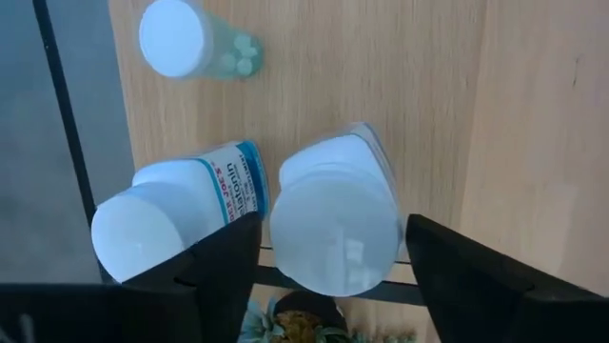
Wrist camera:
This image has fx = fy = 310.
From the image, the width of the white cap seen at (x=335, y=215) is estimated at 4 cm.
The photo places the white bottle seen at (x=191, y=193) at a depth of 12 cm.
